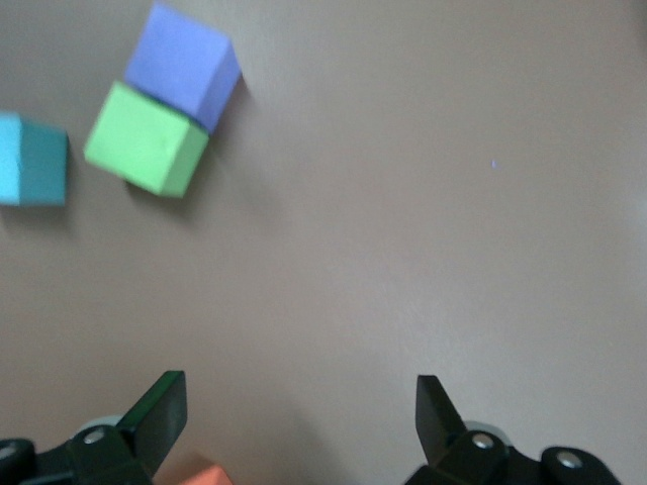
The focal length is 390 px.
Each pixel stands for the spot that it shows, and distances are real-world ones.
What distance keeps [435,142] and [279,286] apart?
7.75 inches

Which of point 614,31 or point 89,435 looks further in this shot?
point 614,31

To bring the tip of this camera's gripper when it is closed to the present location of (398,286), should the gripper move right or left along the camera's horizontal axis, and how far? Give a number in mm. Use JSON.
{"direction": "right", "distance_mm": 79}

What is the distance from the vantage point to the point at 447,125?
36.3 centimetres

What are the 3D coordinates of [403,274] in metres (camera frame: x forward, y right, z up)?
(0.372, 0.073, -0.026)

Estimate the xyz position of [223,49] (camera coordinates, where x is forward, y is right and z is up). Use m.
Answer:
(0.289, -0.076, 0.147)

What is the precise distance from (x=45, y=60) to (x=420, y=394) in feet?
1.31

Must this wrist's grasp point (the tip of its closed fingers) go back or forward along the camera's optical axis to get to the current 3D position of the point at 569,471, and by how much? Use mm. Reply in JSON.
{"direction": "back", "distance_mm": 72}

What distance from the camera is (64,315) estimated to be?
13.89 inches

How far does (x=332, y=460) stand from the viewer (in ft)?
1.25

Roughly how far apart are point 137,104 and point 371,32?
21.1 centimetres

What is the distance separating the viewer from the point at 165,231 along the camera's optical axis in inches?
13.90

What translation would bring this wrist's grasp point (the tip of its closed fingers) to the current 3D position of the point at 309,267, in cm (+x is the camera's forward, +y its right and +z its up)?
(20.1, -0.5, 4.3)

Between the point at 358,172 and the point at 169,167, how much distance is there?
16.2 centimetres

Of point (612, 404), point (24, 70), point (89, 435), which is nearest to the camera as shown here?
point (89, 435)

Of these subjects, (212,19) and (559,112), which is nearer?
(212,19)

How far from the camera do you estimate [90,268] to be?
0.35 meters

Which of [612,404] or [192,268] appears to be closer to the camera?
[192,268]

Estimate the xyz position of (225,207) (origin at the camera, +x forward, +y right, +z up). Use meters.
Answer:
(0.355, -0.091, 0.036)

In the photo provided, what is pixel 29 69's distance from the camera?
0.34 meters

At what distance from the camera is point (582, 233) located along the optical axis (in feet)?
1.25

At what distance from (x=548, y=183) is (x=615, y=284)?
0.407 feet

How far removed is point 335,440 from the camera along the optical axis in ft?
1.25

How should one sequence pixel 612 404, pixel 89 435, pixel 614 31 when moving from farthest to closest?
1. pixel 612 404
2. pixel 614 31
3. pixel 89 435

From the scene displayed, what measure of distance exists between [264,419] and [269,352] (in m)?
0.07

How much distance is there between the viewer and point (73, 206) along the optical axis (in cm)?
34.6

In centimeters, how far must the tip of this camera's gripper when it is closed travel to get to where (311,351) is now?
21.0
